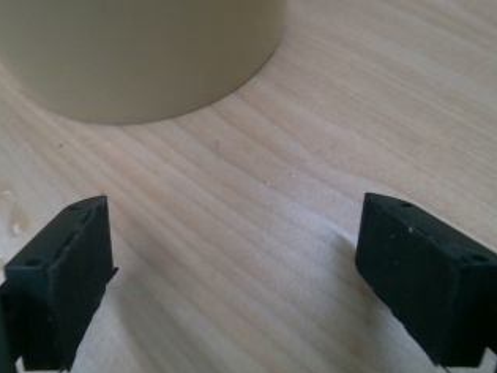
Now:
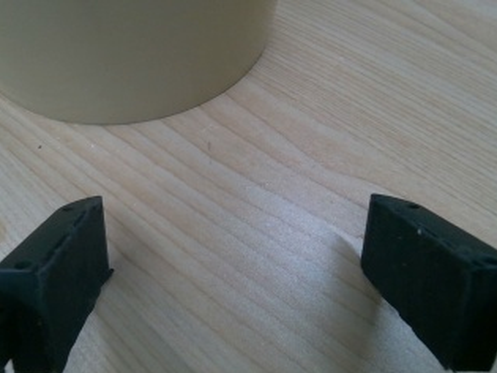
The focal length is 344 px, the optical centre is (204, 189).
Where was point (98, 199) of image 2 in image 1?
[103, 199]
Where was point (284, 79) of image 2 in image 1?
[295, 78]
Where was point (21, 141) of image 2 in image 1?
[44, 140]
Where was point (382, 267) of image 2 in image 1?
[376, 266]
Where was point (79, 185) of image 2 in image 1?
[94, 181]
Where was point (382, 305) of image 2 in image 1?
[377, 303]
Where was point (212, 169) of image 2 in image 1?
[218, 167]
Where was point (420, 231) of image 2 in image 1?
[411, 229]
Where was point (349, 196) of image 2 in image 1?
[352, 195]
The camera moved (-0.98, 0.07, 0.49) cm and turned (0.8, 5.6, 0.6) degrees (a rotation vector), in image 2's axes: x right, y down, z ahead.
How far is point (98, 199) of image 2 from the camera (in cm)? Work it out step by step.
Match in image 1: (103, 199)
Lens distortion: small
Without the rotation = (103, 199) rotated by (-0.8, -5.6, -0.6) degrees = (65, 206)
Parallax in x = 65 - 98 = -33 px
Pixels from centre = 65 - 204 = -139 px
Depth = (focal length × move right - pixels from centre × move ahead) / parallax = (344 × (-0.98) - (-139) × 0.49) / (-33) = (-337.12 - (-68.11)) / (-33) = -269.01 / (-33) = 8.2 cm
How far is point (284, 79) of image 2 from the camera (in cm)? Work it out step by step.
Match in image 1: (295, 78)
Lens distortion: small
Without the rotation = (295, 78) rotated by (-0.8, -5.6, -0.6) degrees = (258, 85)
Parallax in x = 258 - 284 = -26 px
Pixels from centre = 258 - 204 = 54 px
Depth = (focal length × move right - pixels from centre × move ahead) / parallax = (344 × (-0.98) - 54 × 0.49) / (-26) = (-337.12 - 26.46) / (-26) = -363.58 / (-26) = 14.0 cm
